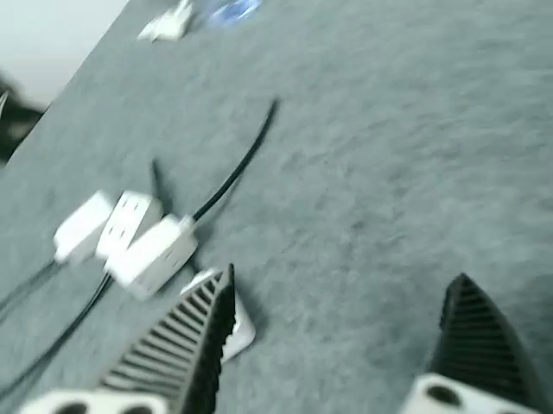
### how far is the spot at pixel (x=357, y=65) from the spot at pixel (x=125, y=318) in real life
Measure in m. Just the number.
0.228

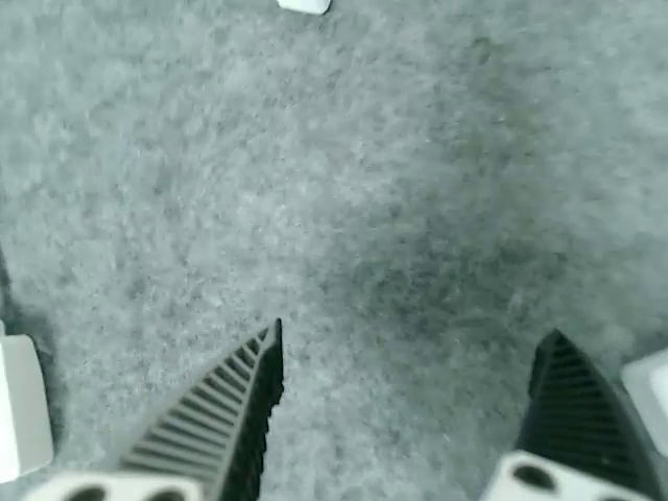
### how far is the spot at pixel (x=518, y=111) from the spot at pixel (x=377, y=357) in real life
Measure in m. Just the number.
0.085

